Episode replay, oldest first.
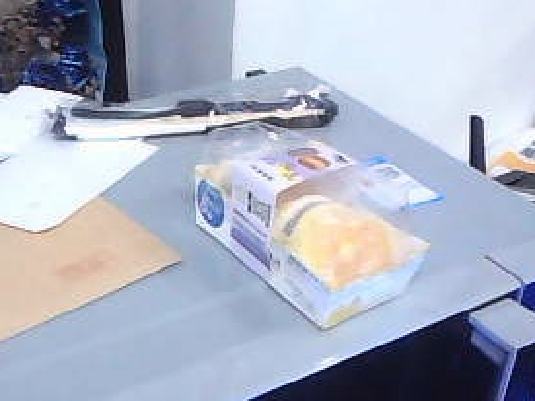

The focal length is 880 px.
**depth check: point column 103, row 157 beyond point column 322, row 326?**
yes

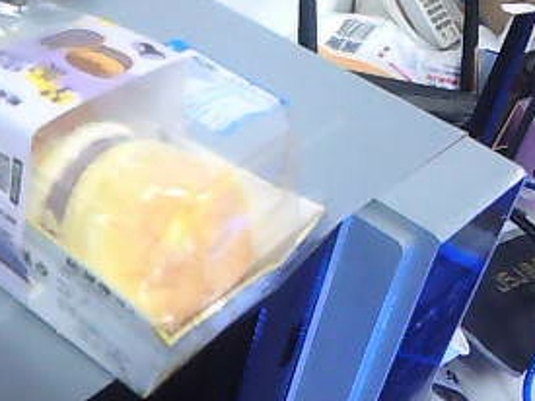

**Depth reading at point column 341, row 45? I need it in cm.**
Point column 341, row 45 has a depth from the camera of 95.7 cm.

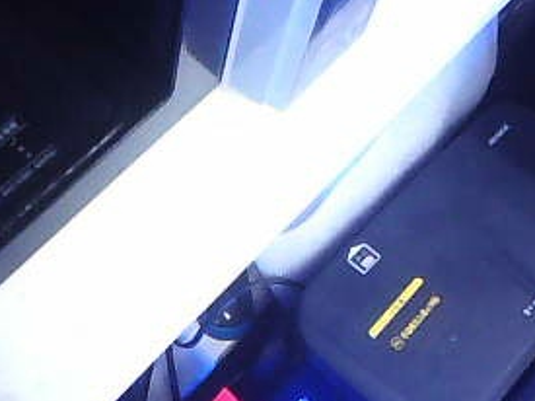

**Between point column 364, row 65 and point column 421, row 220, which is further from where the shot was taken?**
Between point column 421, row 220 and point column 364, row 65, the object deeper in the scene is point column 421, row 220.

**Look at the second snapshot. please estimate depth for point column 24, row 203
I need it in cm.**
Point column 24, row 203 has a depth from the camera of 22.3 cm.

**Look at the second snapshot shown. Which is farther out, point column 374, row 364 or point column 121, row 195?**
Out of point column 374, row 364 and point column 121, row 195, the one further from the camera is point column 374, row 364.

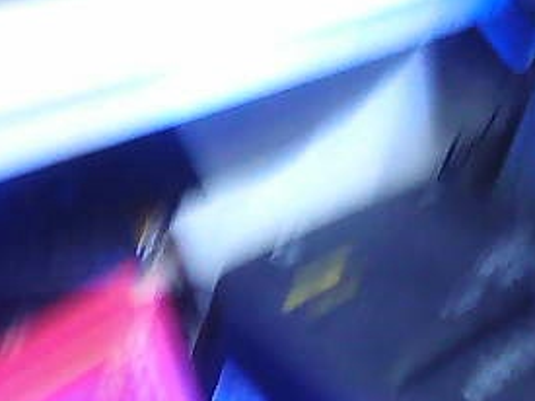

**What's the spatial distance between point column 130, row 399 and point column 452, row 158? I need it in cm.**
As the crow flies, point column 130, row 399 to point column 452, row 158 is 47.2 cm.

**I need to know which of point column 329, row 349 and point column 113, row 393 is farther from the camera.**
As for point column 329, row 349 and point column 113, row 393, the farther away is point column 329, row 349.

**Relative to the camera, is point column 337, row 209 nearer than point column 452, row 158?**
yes

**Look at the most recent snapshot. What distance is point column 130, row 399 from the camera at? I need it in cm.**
Point column 130, row 399 lies at roughly 56.7 cm from the camera.

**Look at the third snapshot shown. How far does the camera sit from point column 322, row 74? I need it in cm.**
The estimated depth of point column 322, row 74 from the camera is 46.7 cm.

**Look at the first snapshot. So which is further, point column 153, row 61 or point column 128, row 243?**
Measured from the camera, the farther of point column 153, row 61 and point column 128, row 243 is point column 153, row 61.

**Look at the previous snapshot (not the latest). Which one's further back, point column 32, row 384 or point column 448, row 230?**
Out of point column 32, row 384 and point column 448, row 230, the one further from the camera is point column 448, row 230.

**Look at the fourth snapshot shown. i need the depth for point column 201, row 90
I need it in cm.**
Point column 201, row 90 has a depth from the camera of 59.2 cm.

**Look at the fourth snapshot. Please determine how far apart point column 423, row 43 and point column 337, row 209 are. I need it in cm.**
The actual distance between point column 423, row 43 and point column 337, row 209 is close to 17.1 cm.

